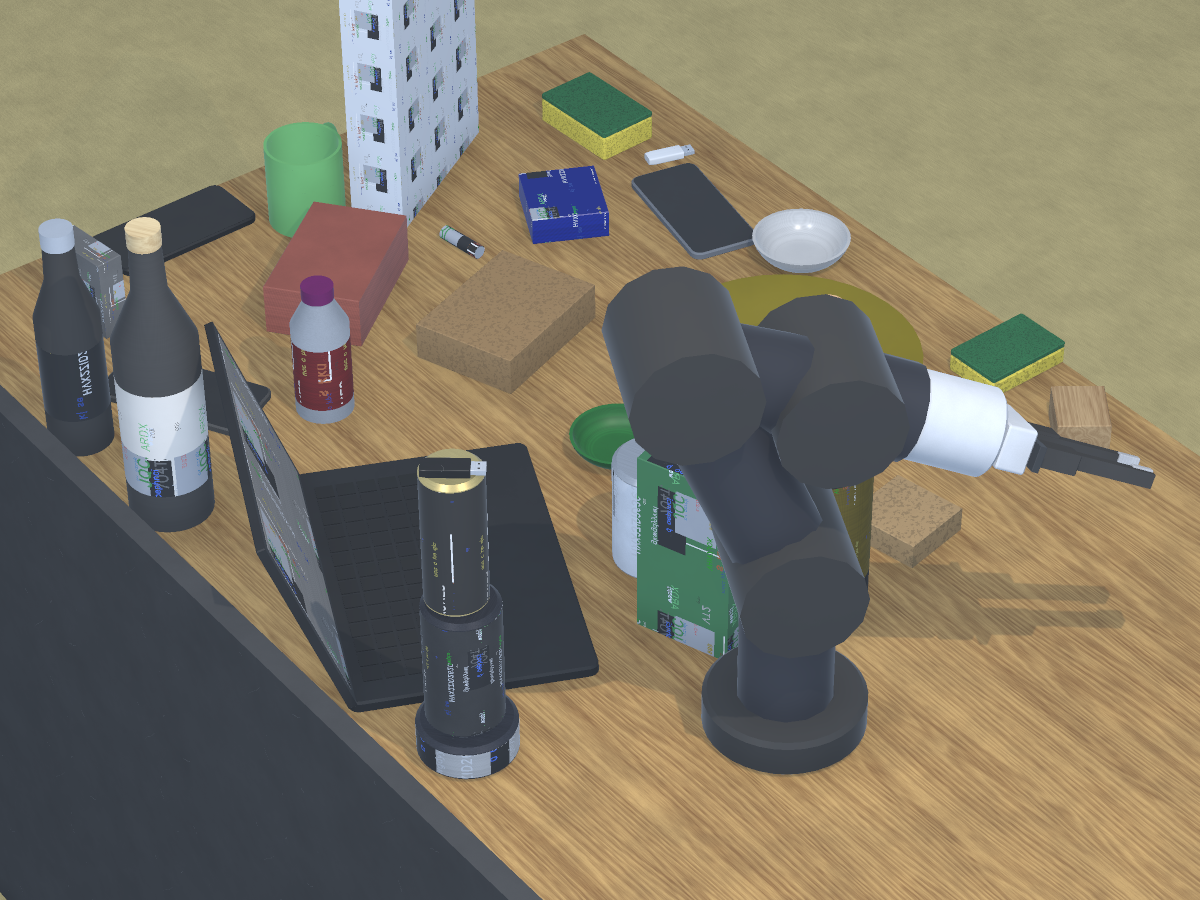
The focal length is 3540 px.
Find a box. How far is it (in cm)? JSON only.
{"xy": [342, 257], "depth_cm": 335.8}
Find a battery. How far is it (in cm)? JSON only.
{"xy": [462, 242], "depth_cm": 344.7}
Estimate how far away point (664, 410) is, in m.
2.629
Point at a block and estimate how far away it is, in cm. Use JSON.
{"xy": [1081, 414], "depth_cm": 319.1}
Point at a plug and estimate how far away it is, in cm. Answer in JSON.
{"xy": [668, 154], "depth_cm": 357.2}
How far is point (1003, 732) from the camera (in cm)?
291.4
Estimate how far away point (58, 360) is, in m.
3.141
